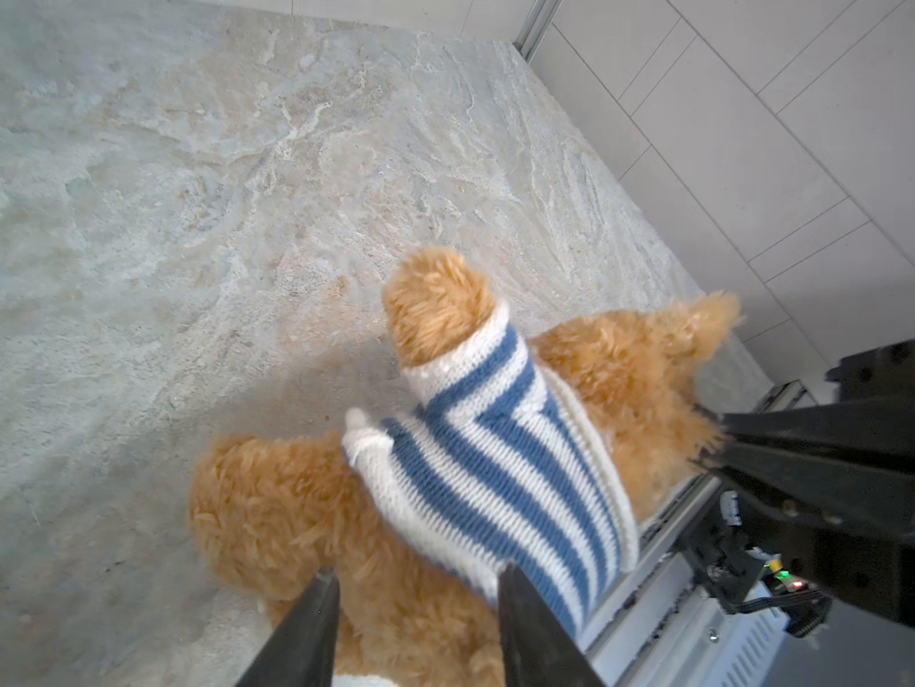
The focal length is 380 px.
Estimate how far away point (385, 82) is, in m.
0.518
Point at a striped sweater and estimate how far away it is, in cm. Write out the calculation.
Pixel: (491, 478)
Endpoints: (422, 555), (591, 425)
Size in pixels = sqrt((591 - 422)^2 + (555 - 425)^2) = 213 px
Real size ≈ 7.2 cm
Distance = focal length * real size / size in pixels = 380 * 7.2 / 213 = 12.8 cm
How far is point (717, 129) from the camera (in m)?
0.579
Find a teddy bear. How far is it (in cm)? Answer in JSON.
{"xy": [297, 506], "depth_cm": 14.0}
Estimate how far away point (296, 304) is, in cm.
32.9
